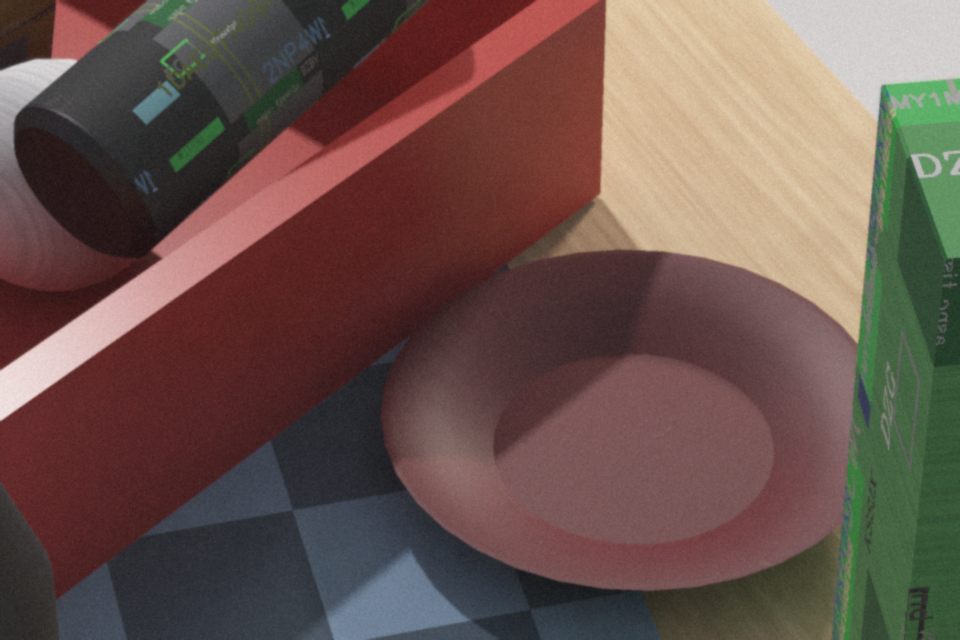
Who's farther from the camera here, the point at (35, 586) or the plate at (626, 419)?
plate at (626, 419)
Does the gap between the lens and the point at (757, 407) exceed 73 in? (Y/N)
N
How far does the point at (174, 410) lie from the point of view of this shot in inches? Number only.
41.8
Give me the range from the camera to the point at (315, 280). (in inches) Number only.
42.8
